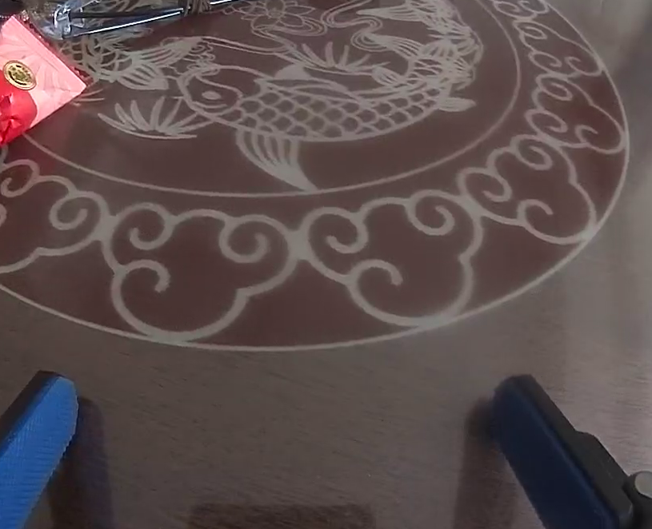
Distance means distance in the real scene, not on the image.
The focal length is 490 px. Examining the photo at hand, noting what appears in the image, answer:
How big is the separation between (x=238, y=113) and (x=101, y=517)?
0.139m

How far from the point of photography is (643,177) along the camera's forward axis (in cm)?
17.1

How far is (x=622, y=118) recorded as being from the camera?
192mm

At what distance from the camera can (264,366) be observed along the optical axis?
0.396ft

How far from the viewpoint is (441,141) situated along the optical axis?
0.556 feet

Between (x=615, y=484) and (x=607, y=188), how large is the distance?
13.1 centimetres

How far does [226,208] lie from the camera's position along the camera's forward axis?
0.480 ft

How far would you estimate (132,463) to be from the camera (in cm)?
10.4

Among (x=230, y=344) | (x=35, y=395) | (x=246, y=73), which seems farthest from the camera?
(x=246, y=73)

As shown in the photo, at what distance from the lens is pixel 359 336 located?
0.127m

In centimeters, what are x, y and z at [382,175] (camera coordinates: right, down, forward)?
(1.9, -2.9, 15.8)

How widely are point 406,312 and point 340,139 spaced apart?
68mm

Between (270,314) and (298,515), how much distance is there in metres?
0.052

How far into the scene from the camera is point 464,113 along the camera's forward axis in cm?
17.9

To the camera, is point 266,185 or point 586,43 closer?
point 266,185

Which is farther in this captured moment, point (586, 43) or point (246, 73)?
point (586, 43)

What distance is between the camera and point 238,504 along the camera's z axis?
10.1 cm

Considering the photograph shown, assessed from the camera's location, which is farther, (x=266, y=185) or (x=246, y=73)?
(x=246, y=73)

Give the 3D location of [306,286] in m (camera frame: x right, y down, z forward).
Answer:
(-0.005, 0.006, 0.134)

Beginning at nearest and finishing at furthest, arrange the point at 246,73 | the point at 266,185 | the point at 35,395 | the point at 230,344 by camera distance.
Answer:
the point at 35,395 < the point at 230,344 < the point at 266,185 < the point at 246,73

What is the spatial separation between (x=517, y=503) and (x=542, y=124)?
0.143 m

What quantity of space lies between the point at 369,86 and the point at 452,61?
1.84 inches

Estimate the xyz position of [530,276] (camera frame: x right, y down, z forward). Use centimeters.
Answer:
(6.2, 0.4, 14.1)
